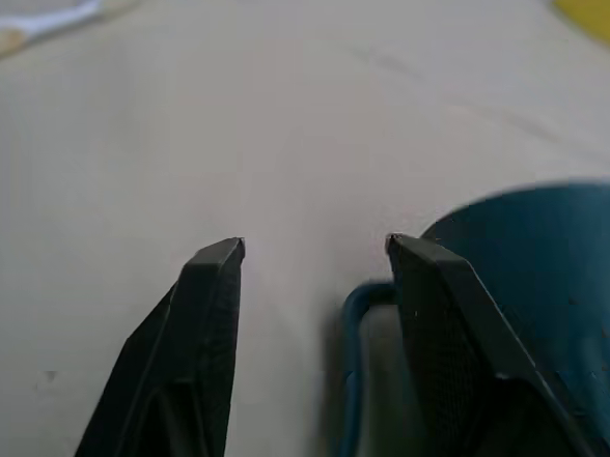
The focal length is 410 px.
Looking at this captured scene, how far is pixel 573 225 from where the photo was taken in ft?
0.306

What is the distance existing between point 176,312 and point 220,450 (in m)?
0.027

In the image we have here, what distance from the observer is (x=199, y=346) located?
0.062m

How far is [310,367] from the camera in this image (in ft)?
0.408

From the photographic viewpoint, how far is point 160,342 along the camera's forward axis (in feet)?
0.204

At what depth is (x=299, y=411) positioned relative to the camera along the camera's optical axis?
0.115 meters

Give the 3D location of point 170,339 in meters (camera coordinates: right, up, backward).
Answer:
(-0.021, -0.017, -0.062)

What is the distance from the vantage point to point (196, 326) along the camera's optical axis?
0.064 m

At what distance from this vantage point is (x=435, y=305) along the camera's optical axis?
0.073 meters

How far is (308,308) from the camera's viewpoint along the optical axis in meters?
0.138

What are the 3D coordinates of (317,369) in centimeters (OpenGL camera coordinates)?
(0.4, -4.3, -12.4)

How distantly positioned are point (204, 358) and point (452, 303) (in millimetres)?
40

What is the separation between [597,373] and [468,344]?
0.044 metres

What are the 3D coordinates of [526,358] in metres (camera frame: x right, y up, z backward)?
(0.031, -0.018, -0.058)

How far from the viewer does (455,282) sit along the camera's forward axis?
6.9 cm

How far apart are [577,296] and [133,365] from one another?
90 millimetres
